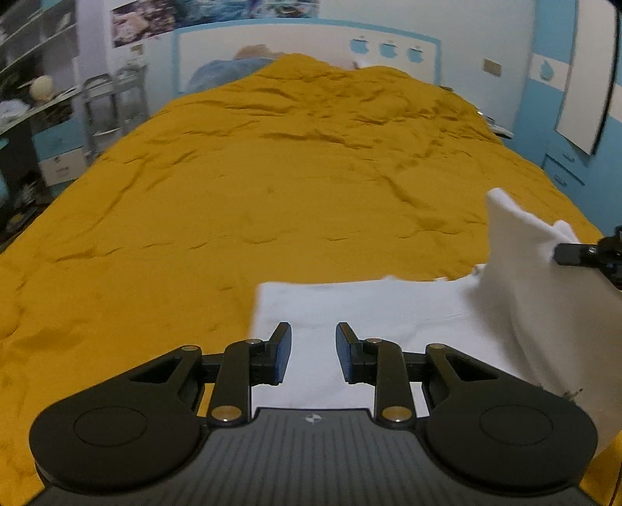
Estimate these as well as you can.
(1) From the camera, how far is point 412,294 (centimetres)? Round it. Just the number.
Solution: 36
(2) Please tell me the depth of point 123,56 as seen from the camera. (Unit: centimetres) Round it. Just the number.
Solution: 121
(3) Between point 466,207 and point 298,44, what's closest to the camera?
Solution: point 466,207
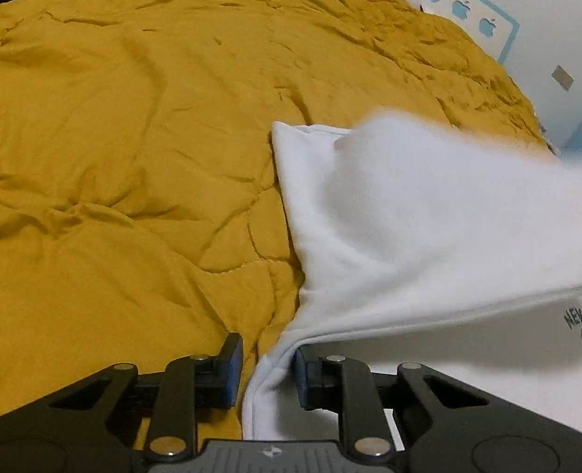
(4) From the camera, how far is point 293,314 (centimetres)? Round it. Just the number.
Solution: 18
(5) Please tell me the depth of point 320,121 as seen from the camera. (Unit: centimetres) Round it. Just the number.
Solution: 33
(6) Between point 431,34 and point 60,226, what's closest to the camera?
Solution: point 60,226
